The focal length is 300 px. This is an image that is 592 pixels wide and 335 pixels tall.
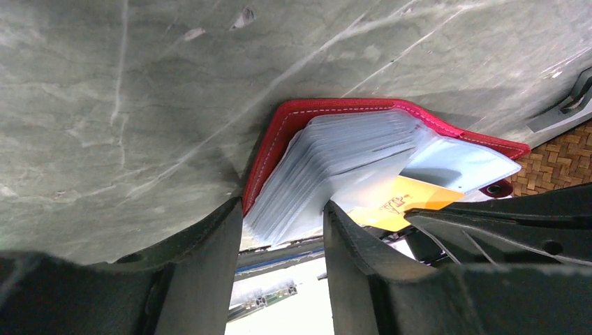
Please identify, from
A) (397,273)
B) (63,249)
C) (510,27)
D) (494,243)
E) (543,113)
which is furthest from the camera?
(543,113)

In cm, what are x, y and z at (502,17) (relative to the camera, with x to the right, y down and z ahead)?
(7.7, -5.6, 11.1)

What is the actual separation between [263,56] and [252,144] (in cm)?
4.6

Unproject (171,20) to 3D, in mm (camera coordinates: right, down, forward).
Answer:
(-28, -33, 67)

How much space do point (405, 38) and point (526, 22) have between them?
6.1cm

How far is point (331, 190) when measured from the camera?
13.0 cm

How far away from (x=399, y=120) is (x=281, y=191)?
63 millimetres

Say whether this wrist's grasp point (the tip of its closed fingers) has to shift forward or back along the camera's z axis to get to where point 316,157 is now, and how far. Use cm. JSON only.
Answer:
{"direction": "back", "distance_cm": 3.3}

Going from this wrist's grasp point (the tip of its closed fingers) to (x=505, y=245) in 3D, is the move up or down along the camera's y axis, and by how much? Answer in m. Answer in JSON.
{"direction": "down", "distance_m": 0.032}

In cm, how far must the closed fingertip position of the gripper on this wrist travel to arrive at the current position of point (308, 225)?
2.1

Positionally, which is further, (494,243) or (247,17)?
(494,243)

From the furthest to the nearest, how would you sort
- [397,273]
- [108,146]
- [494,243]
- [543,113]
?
[543,113] → [494,243] → [108,146] → [397,273]

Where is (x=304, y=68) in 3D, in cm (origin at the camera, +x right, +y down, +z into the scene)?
(0.3, -3.2, 9.6)

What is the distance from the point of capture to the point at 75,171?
3.89 inches

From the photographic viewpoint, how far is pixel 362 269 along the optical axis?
6.7 cm

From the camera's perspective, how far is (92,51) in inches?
2.61

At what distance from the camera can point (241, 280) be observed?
16.46 inches

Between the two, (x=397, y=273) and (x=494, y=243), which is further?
(x=494, y=243)

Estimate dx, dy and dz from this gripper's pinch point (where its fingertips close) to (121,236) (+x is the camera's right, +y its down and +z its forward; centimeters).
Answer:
(-8.5, 1.8, 0.8)

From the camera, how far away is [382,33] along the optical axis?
95 millimetres

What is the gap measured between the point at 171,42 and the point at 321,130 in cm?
6.2

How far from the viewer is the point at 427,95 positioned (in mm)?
145

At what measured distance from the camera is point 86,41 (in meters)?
0.064

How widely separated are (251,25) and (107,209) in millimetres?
103

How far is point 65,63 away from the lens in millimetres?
67

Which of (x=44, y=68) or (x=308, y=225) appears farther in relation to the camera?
(x=308, y=225)

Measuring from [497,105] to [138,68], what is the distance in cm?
20.5
